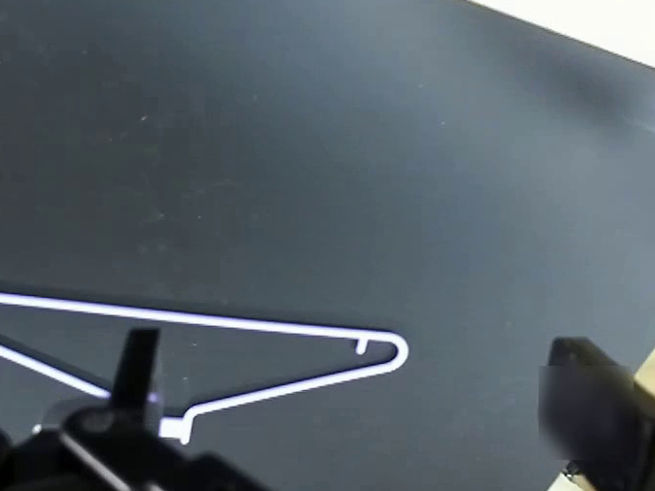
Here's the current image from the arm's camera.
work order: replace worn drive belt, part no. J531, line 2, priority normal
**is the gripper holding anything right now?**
no, it doesn't look like it's gripping anything.

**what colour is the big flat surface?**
it's dark grey, with a slight bluish tint.

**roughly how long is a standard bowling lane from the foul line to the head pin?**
it's 60 feet, or about 18.3 metres.

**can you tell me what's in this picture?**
a pale, slightly purple-tinted clothes hanger lies on a dark grey surface, with black gripper parts showing along the bottom and right edges.

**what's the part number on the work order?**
the part number is J531.

**From this vantage point, how far off is the table near 181,119? Reply in plain English.**
I'd say 480 millimeters.

